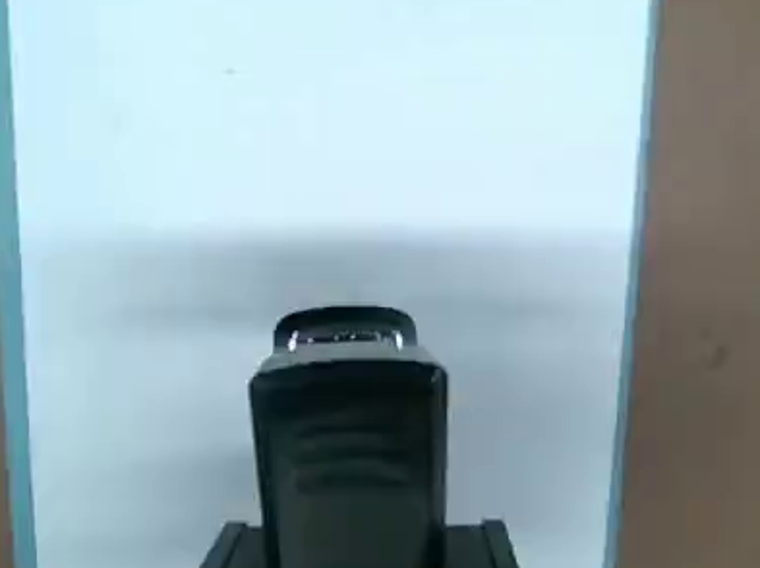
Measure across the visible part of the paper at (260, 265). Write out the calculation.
Actual size ≈ 20.9 cm
Endpoints: (22, 277), (631, 247)
Size in pixels = √((631 − 22)² + (277 − 247)²) = 610 px
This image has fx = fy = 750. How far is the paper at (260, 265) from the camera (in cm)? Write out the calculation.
Distance = focal length × actual size / size in pixels = 750 × 20.9 / 610 = 25.7 cm
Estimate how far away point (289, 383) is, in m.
0.12
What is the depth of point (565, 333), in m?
0.27
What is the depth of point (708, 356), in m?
0.28
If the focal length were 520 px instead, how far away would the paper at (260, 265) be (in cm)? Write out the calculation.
Distance = focal length × actual size / size in pixels = 520 × 20.9 / 610 = 17.8 cm
